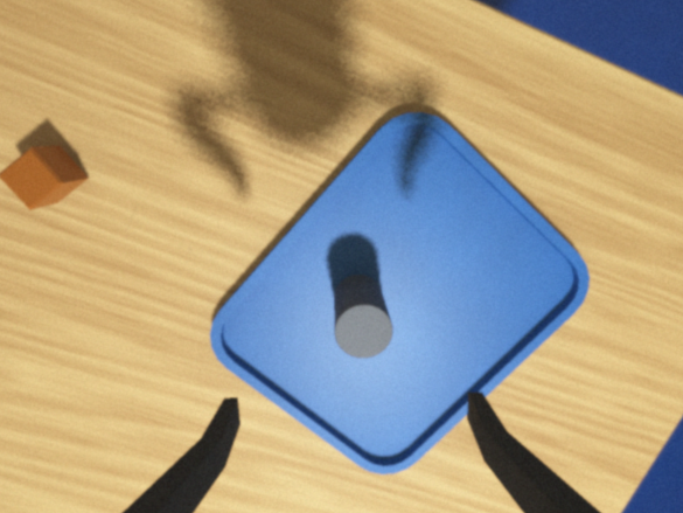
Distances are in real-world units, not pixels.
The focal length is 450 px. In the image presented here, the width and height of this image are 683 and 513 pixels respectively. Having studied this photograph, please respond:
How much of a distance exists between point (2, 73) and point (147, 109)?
8.4 centimetres

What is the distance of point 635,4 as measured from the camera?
1019 mm

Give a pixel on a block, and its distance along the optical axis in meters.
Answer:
[42,177], 0.257 meters

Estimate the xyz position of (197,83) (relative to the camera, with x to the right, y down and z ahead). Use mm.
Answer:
(-86, -104, 273)

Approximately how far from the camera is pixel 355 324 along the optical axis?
0.834 feet

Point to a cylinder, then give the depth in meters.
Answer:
(361, 317), 0.253 meters

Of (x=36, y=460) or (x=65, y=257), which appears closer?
(x=65, y=257)

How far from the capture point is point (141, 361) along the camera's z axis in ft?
1.055

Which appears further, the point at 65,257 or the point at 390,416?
the point at 390,416

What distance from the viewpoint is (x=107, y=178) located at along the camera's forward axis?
0.287m

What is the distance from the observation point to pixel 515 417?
0.341 metres

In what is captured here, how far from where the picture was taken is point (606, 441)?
34.8 centimetres

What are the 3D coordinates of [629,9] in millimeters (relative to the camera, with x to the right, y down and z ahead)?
(667, -569, 1022)

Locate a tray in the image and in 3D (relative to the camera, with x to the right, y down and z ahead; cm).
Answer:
(434, 279), at (6.4, 1.6, 30.7)

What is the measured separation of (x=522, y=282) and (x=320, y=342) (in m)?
0.146

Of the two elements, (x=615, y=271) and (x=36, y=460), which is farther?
(x=36, y=460)

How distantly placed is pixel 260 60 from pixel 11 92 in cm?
15.0

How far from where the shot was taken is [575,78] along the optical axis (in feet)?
0.907

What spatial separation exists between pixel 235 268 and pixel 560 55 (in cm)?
24.6

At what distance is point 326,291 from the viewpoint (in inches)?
12.09
